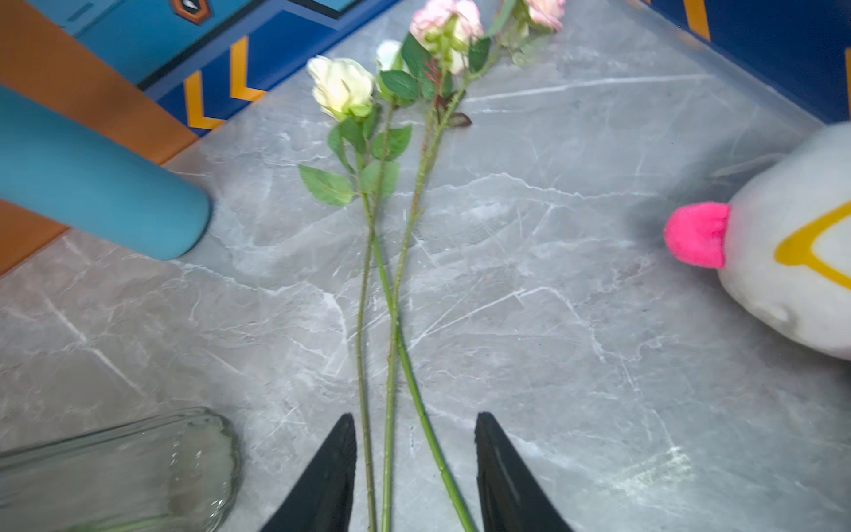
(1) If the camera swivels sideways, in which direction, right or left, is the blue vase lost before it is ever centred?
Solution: Right
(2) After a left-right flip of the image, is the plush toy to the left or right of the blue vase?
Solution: Left
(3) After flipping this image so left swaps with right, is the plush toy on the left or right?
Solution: Left
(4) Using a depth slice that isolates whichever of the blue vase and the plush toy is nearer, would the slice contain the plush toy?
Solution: Yes
